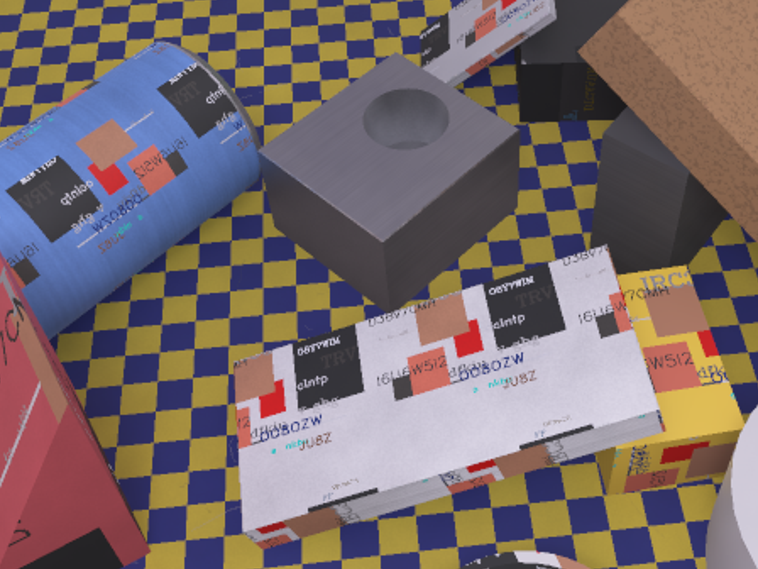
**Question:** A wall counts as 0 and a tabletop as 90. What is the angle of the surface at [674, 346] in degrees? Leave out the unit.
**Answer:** 90

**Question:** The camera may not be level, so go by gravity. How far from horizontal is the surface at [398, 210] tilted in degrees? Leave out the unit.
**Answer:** 0

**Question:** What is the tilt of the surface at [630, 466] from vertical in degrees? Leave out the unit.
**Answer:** 0

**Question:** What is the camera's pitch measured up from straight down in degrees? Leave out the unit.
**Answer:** 37

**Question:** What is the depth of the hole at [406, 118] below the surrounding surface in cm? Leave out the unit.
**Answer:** 3

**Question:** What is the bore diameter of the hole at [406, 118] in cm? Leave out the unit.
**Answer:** 3

